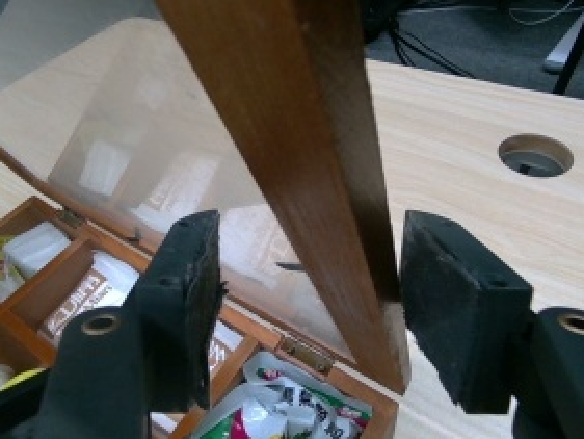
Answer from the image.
Let me know the depth of point column 221, row 388. (Unit: metres) Answer: ~0.188 metres
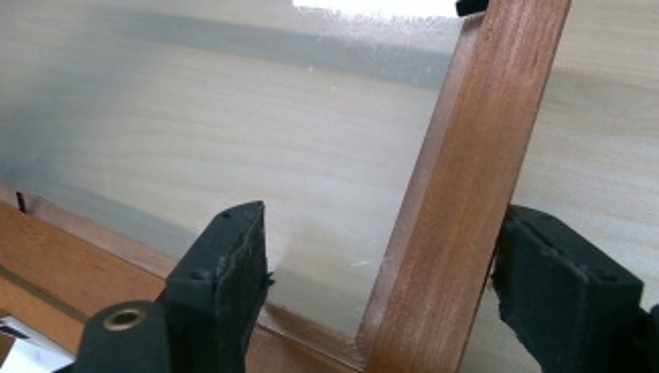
Let me know the depth of point column 635, row 242. (Unit: metres) Answer: ~0.140 metres
